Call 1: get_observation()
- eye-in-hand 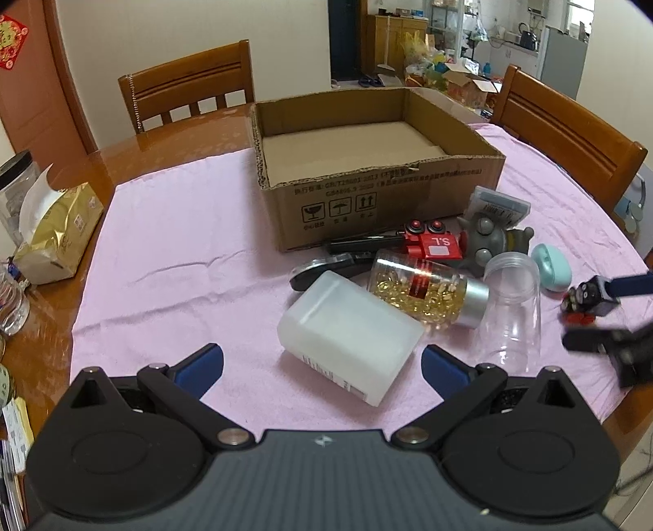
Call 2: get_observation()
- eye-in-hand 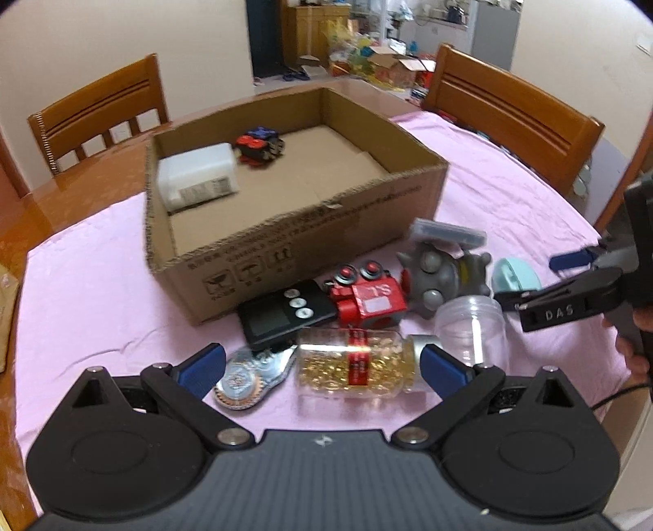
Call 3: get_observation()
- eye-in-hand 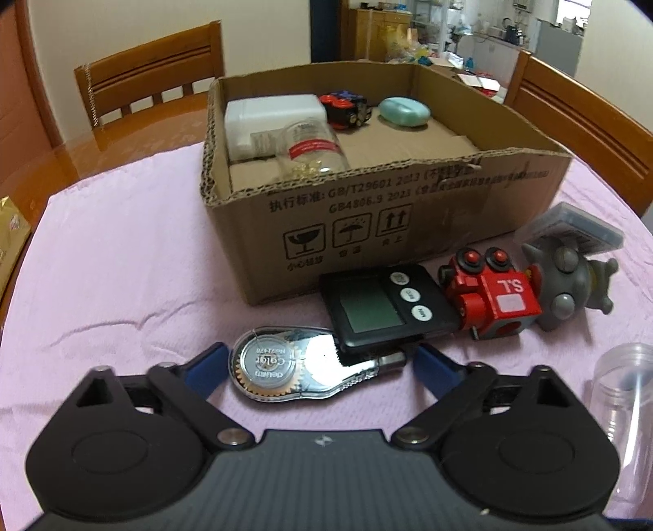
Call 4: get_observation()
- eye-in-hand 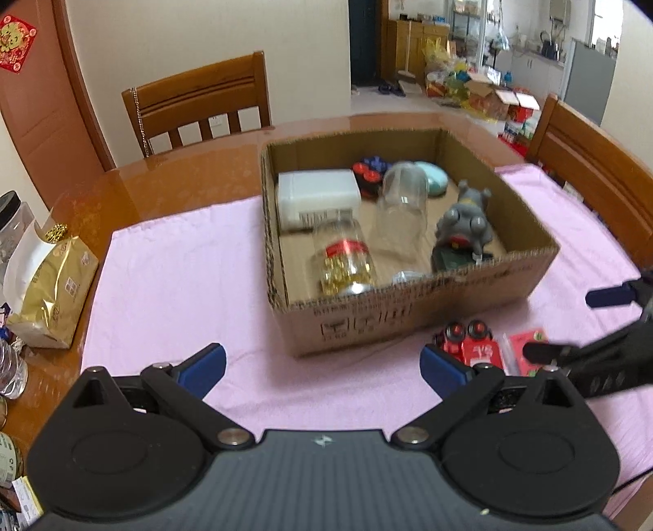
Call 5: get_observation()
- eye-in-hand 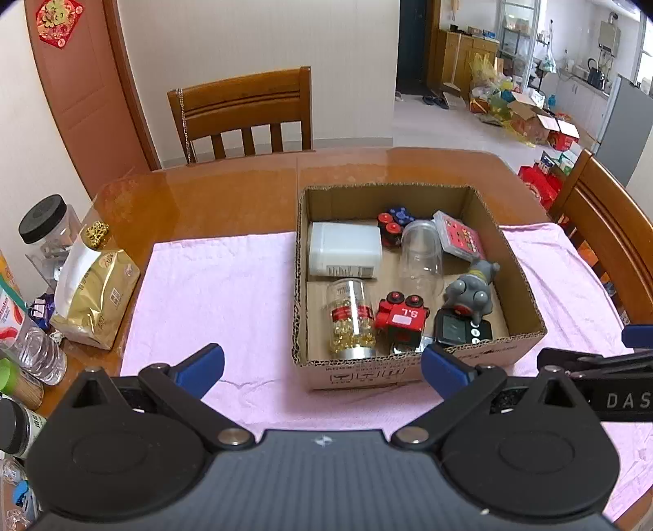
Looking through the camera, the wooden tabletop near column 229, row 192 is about fifty-one centimetres away.
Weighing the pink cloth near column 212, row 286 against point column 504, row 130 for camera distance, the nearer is the pink cloth near column 212, row 286.
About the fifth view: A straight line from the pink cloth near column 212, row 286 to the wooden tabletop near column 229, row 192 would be twenty-one centimetres long.
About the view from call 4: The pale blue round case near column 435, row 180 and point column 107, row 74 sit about two hundred ten centimetres from each other.
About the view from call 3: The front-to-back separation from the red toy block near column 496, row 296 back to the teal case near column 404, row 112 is fourteen centimetres.
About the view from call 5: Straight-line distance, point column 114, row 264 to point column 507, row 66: four hundred thirty-four centimetres.
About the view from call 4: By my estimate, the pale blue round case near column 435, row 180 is thirty-three centimetres from the camera.
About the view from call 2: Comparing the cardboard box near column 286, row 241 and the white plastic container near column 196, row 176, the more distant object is the white plastic container.
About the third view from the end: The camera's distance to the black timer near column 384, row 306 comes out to fifteen centimetres.
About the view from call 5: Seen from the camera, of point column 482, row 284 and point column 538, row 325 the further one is point column 482, row 284.
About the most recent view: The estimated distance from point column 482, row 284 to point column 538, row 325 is eight centimetres.
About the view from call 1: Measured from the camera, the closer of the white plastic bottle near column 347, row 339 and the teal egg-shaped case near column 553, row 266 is the white plastic bottle.
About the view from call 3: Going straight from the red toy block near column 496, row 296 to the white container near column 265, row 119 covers twenty-one centimetres.
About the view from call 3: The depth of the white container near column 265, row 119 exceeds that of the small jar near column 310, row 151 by five centimetres.
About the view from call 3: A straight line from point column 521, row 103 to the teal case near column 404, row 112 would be forty centimetres long.
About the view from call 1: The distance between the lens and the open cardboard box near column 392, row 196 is twenty-six centimetres.
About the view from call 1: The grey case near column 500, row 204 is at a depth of twenty-two centimetres.
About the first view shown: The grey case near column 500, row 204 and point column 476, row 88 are three hundred eleven centimetres apart.
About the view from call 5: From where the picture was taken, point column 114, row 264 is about thirty-four centimetres away.
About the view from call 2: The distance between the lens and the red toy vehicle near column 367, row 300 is twenty-one centimetres.
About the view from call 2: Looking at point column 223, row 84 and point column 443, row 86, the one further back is point column 223, row 84.
